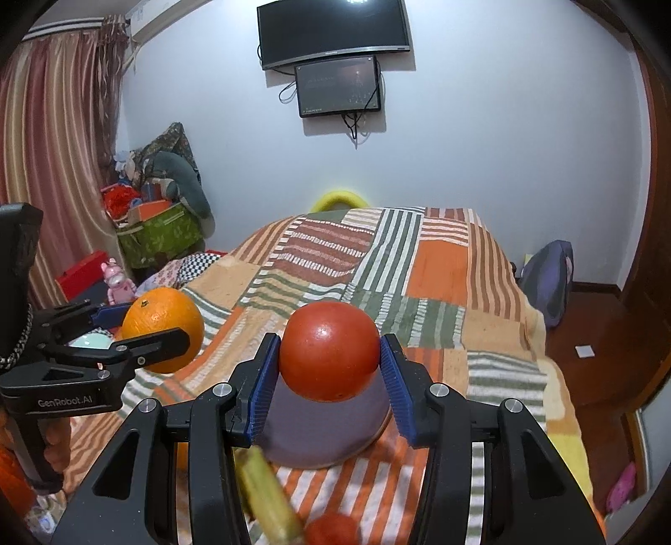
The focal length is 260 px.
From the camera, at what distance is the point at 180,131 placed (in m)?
1.228

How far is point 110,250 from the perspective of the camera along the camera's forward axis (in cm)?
123.8

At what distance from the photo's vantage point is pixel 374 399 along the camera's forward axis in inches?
10.57

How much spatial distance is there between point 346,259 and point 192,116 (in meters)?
1.465

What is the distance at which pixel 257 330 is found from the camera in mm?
394

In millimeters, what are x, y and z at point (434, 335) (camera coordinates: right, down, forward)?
(172, 93, 390)

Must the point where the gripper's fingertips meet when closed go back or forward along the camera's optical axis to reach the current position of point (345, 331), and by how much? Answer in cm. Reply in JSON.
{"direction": "back", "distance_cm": 2.5}

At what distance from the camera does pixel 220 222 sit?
1.587 m

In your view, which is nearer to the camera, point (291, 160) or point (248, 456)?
point (248, 456)

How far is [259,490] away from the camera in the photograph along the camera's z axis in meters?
0.166

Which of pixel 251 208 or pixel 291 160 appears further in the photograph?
pixel 251 208

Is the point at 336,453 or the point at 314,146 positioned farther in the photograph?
the point at 314,146

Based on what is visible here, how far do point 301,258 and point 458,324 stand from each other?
0.328m

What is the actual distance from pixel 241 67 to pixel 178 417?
5.182 ft

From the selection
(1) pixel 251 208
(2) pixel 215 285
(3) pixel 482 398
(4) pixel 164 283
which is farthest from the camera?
(1) pixel 251 208

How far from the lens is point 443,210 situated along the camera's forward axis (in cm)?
63.7

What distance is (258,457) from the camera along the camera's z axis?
0.200m

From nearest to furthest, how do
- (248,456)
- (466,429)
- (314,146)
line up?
1. (466,429)
2. (248,456)
3. (314,146)

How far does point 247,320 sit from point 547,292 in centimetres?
130.1

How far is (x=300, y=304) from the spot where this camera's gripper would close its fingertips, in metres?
0.330

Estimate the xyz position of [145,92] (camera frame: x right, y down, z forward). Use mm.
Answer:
(-1311, -1337, 1140)

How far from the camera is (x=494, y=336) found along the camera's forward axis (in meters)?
0.366

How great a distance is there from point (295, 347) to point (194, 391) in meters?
0.310

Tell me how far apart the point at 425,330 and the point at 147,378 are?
47.0cm

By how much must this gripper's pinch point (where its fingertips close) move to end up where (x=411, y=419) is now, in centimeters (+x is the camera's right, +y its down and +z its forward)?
(2.3, 0.4, -6.4)

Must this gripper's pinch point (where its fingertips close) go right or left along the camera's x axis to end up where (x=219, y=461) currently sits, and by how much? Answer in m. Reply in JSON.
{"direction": "left", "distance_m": 0.027}

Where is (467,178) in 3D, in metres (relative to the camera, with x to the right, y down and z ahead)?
(0.684, -0.488, 1.078)
